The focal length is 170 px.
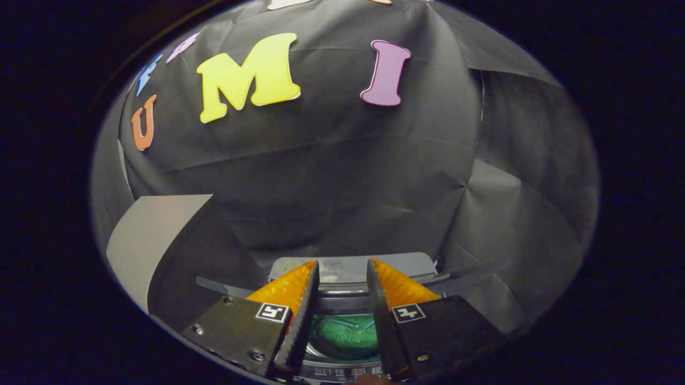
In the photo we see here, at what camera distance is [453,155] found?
47.5cm

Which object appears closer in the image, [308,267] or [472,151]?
[308,267]

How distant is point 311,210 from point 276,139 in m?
0.355

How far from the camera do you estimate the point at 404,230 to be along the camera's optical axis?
0.728 meters

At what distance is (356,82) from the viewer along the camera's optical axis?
15.84 inches

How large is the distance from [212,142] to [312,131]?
1.229 ft

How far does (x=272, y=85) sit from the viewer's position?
0.355 metres

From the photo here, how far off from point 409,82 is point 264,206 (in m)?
0.755

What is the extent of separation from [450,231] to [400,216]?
23.1cm

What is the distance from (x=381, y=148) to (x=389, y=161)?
0.059m

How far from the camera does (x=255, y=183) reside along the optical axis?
22.91 inches

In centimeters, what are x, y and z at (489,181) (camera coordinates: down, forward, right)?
(-5.0, 41.4, 46.4)

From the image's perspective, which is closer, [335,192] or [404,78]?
[404,78]

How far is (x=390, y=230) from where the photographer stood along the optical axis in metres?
0.761

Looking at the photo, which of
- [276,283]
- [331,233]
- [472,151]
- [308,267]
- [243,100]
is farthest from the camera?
[331,233]

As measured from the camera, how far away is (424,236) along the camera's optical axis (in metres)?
0.679

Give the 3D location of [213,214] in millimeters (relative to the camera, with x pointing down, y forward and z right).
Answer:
(39, 225, -227)

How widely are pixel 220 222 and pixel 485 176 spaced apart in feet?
2.348

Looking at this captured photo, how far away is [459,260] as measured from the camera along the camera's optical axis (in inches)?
21.20

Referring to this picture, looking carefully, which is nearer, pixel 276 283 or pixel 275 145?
pixel 276 283

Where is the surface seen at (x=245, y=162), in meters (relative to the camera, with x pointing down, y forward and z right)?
(-0.129, 0.521, -0.360)

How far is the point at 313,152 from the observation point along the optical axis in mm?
540

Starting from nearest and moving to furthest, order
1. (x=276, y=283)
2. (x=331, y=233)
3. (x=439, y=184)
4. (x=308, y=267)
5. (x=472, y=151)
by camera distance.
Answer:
(x=276, y=283) → (x=308, y=267) → (x=472, y=151) → (x=439, y=184) → (x=331, y=233)
